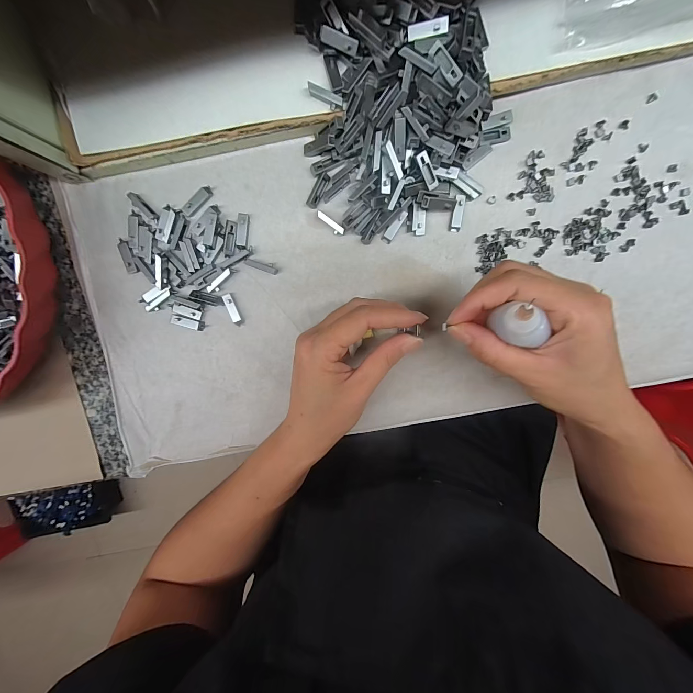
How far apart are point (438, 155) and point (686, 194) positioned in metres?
0.184

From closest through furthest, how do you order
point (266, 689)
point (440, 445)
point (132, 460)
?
point (266, 689), point (132, 460), point (440, 445)

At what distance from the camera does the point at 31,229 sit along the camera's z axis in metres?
0.193

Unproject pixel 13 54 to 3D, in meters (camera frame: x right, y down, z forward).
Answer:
(-0.192, -0.168, 0.171)

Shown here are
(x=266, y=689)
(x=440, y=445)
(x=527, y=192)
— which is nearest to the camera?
(x=266, y=689)

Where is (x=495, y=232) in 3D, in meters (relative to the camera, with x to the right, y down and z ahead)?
(0.110, -0.085, 0.220)

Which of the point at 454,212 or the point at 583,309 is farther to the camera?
the point at 454,212

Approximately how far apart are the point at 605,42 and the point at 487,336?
0.638 ft

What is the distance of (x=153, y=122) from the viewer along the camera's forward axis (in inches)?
9.33

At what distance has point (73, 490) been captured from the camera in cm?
94.4

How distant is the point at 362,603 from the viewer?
0.534 ft

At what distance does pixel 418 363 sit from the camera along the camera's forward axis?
23.7 cm

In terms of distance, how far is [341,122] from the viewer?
0.197 m

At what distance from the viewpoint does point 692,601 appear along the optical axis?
0.680 feet

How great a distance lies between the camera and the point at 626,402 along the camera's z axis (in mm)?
168

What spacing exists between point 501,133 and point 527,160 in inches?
1.07

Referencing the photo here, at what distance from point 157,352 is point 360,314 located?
0.176m

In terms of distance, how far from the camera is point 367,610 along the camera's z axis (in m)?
0.161

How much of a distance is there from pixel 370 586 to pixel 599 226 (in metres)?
0.286

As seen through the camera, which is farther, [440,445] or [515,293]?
[440,445]

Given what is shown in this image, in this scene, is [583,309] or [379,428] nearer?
[583,309]

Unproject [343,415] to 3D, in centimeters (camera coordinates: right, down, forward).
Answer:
(-0.2, 4.3, 18.7)

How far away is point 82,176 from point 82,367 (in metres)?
0.143
